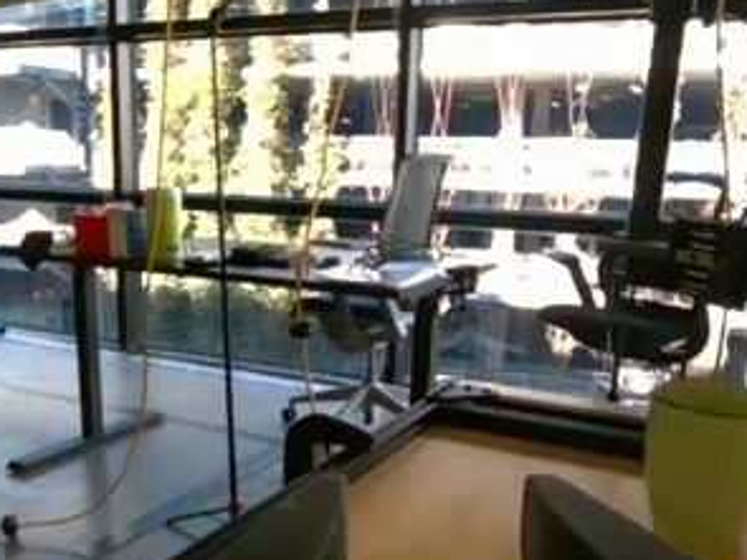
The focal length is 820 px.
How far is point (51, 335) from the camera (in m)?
4.415
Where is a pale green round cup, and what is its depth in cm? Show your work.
Position in the image: (715, 437)
Edges: (738, 386), (738, 543)
Apparent size = 543 - 386 = 157 px
Real size ≈ 11.0 cm
Distance = focal length · real size / apparent size = 820 · 11.0 / 157 = 57.5 cm
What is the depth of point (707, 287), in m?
0.592
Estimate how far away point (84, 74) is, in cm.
395.2
